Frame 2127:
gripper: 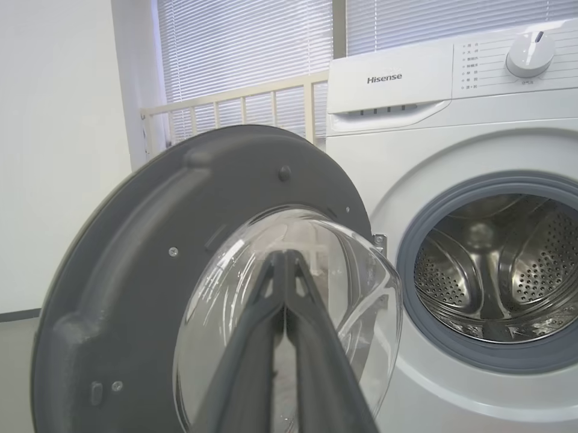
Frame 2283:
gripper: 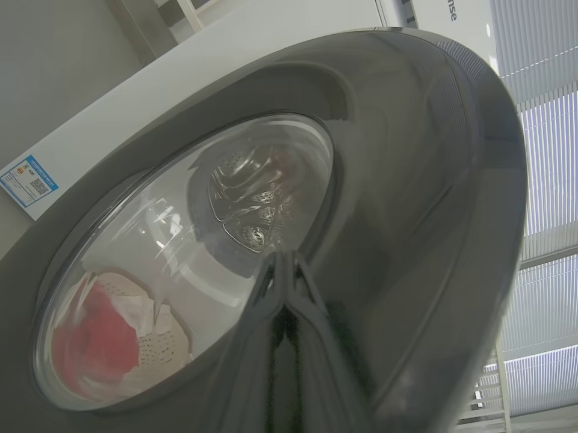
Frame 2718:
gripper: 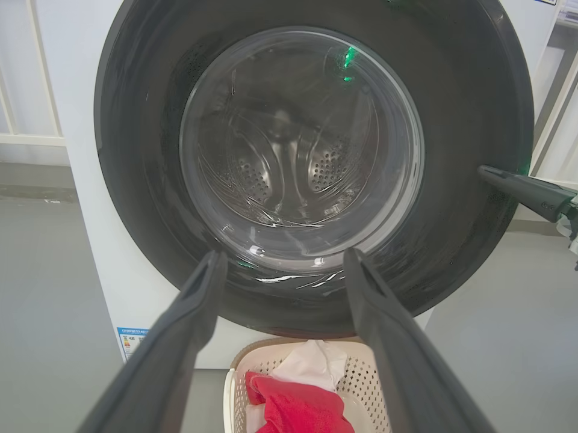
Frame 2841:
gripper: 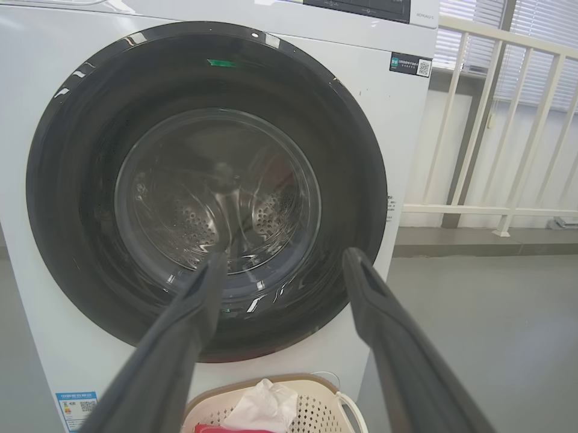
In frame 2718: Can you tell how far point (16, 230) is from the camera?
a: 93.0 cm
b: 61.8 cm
a
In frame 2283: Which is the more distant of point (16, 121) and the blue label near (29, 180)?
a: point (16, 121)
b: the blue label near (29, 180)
a
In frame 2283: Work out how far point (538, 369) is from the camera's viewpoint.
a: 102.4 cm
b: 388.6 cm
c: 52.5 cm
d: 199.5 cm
d
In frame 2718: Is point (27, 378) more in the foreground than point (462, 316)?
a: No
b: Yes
b
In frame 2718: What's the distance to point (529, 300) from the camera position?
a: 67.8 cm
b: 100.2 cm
b
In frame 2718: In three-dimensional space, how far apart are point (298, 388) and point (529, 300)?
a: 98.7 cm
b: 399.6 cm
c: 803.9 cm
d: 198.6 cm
a
